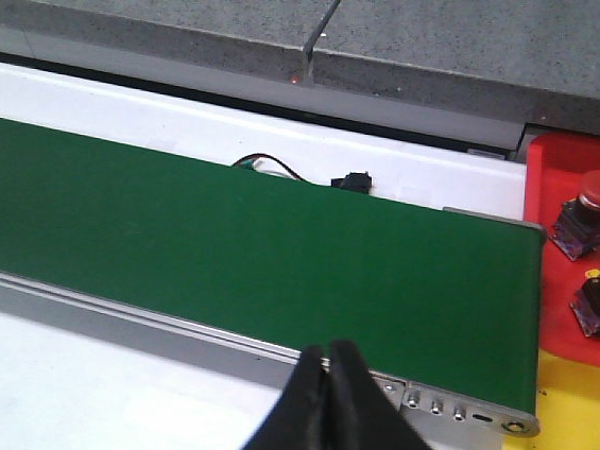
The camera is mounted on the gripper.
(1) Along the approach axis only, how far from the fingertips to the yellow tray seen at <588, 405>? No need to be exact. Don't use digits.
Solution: Twenty-two centimetres.
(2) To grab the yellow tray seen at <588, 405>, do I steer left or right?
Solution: Right.
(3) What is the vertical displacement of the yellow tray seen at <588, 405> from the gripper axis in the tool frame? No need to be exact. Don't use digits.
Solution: Down by seventeen centimetres.
